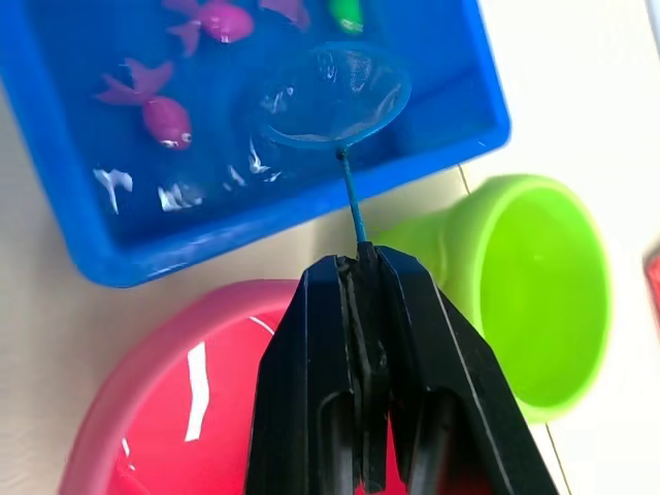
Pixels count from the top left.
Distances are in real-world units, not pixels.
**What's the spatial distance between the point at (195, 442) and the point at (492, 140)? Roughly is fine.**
20 centimeters

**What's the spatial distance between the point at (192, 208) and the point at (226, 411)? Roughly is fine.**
10 centimeters

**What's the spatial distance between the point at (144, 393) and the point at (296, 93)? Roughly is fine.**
14 centimeters

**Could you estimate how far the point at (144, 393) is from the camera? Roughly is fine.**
14 centimeters

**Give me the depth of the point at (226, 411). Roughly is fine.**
19 centimeters

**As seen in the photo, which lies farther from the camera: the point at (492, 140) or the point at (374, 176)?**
the point at (492, 140)

